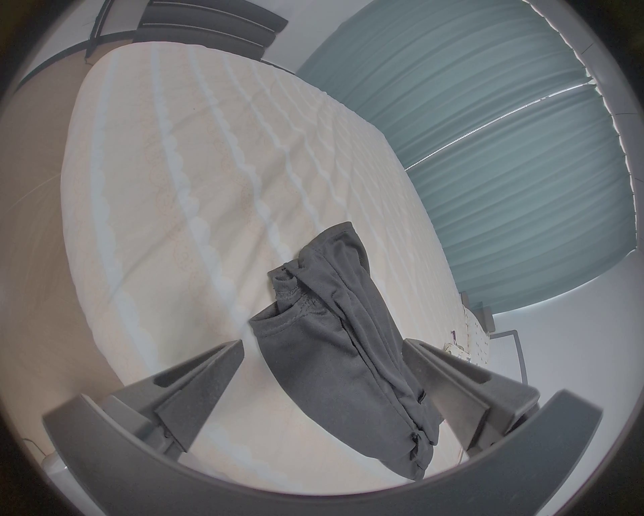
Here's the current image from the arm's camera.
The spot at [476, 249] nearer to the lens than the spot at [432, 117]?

No.

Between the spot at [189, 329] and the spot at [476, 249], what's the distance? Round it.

74 inches.

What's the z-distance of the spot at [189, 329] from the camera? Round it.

4 inches.

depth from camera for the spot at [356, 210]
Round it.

13 inches.

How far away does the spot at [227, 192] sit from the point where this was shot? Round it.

6 inches.

